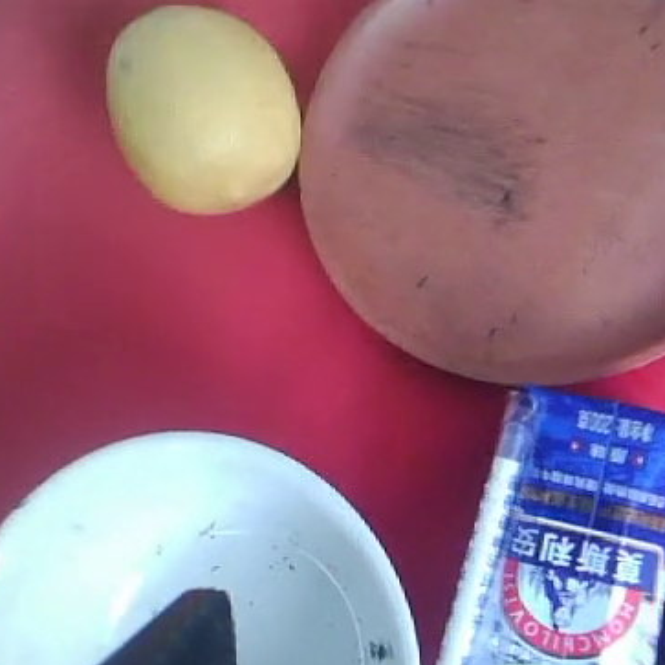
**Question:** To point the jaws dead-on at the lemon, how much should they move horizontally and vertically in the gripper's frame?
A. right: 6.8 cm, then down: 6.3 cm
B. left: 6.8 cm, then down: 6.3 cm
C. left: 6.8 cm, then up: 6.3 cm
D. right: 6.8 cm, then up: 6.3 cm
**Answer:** C

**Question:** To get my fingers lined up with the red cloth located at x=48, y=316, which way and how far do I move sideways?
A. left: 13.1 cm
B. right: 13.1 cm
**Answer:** A

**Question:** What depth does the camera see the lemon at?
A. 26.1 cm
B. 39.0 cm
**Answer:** A

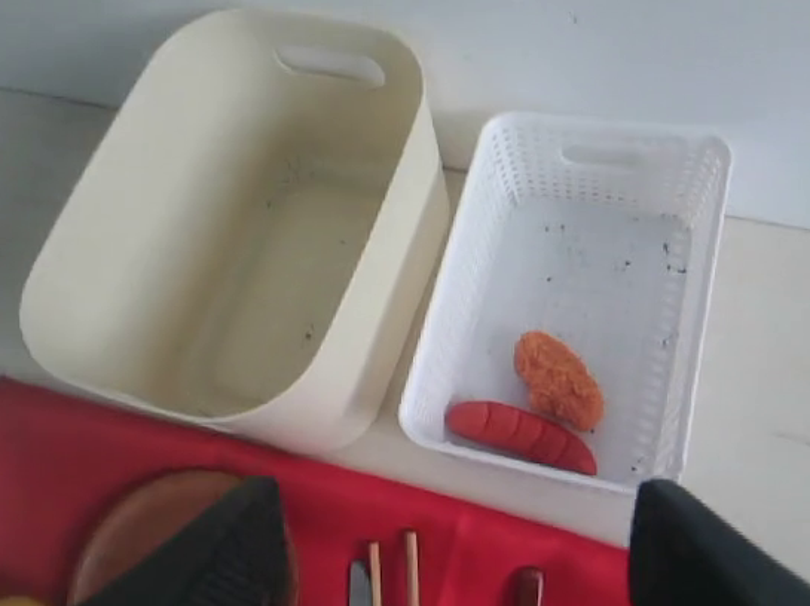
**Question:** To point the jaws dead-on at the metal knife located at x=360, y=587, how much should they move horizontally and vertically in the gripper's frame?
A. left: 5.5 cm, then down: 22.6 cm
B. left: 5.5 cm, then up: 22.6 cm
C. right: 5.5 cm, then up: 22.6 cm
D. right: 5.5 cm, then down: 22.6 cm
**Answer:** A

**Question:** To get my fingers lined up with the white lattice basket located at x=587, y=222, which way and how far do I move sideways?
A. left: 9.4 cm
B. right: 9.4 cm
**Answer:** B

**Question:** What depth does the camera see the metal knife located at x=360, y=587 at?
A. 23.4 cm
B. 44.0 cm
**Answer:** B

